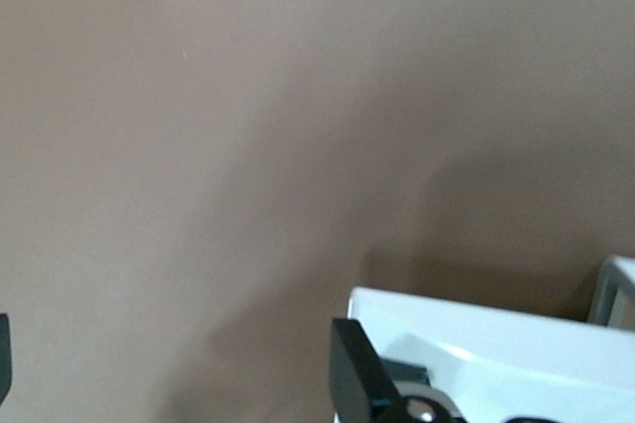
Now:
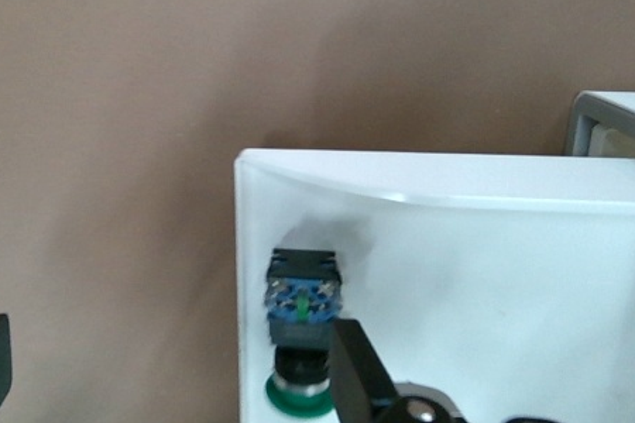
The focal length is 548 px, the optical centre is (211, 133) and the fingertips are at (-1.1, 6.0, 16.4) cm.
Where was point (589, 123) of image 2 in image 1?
[612, 288]
